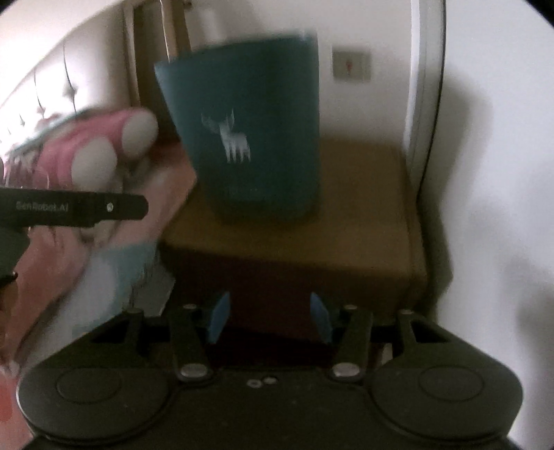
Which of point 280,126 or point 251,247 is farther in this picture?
point 251,247

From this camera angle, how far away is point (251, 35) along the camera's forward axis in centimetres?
46.2

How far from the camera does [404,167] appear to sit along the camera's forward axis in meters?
0.531

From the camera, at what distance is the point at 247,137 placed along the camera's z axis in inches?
12.38

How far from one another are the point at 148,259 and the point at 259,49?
0.413 meters

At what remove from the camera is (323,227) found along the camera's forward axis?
17.23 inches

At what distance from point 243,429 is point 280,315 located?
576 mm

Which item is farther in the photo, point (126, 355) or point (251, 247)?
point (251, 247)

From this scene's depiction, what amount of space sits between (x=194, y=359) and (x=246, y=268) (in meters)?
0.400

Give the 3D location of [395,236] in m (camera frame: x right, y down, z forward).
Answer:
(0.218, -0.005, 0.404)

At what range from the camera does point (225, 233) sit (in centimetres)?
46.0

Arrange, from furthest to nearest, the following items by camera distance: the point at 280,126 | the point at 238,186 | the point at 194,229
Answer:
the point at 194,229, the point at 238,186, the point at 280,126

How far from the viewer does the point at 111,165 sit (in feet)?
1.357

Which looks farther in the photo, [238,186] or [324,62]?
[324,62]

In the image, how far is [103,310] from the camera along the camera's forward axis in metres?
0.381

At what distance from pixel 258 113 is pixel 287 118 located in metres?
0.037

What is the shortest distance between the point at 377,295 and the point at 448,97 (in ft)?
1.362

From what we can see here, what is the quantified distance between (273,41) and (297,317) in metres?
0.540

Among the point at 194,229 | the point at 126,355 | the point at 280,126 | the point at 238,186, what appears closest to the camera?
the point at 126,355

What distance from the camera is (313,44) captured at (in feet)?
0.805

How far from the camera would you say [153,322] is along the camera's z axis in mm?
84

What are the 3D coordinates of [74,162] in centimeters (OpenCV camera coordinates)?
(-34.8, -13.9, 35.3)

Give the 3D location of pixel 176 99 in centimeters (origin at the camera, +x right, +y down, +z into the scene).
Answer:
(-12.0, -18.3, 28.6)
